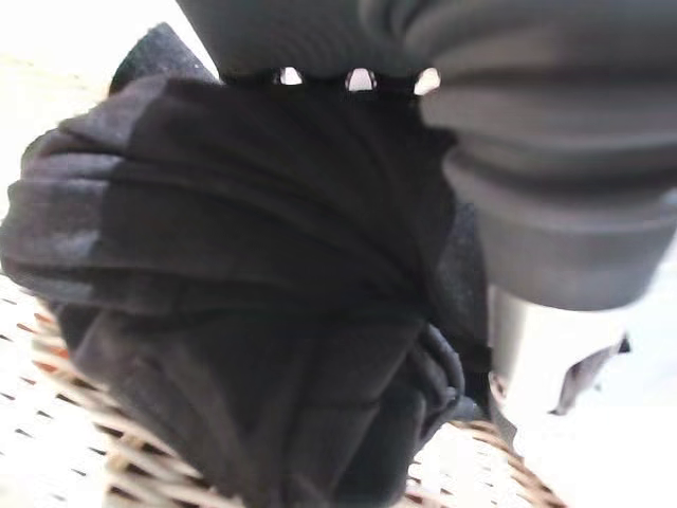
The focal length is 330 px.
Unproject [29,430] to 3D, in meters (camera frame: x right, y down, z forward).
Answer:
(-0.070, 0.035, 0.071)

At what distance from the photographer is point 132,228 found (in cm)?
7.4

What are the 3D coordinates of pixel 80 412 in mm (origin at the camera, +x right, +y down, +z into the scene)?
(-61, 32, 76)

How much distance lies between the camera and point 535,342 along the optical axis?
0.226 feet

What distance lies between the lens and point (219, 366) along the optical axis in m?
0.069

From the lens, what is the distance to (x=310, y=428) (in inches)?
2.58

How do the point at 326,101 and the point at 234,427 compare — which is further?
the point at 326,101

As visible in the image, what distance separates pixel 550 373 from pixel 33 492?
109 mm

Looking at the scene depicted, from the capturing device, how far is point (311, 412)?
0.219ft

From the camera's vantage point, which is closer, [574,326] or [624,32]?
[624,32]

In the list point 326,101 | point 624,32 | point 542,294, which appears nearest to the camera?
point 624,32

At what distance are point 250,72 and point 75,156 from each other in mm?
46

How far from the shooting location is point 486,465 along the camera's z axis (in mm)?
121

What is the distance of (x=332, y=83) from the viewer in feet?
0.280

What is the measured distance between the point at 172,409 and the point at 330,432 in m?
0.033

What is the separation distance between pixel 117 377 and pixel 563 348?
0.093 meters

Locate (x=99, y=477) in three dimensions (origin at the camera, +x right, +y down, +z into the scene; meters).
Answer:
(-0.053, 0.044, 0.070)

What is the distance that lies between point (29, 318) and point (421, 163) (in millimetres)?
116

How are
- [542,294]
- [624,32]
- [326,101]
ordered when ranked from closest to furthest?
[624,32] < [542,294] < [326,101]

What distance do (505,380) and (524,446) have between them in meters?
0.041

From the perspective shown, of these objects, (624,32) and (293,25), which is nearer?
(624,32)

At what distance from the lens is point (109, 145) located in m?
0.078

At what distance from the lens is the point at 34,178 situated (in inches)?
3.00
